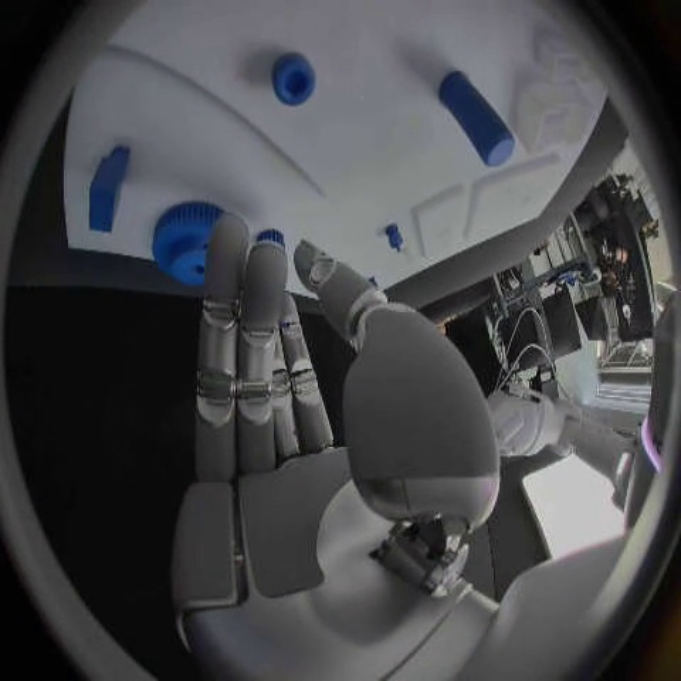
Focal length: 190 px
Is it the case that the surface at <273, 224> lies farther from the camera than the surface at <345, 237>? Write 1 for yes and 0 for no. 0
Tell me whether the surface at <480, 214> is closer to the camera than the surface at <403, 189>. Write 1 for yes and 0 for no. 0
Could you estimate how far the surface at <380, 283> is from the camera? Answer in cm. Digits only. 30.0
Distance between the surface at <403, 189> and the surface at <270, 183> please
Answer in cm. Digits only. 10.0
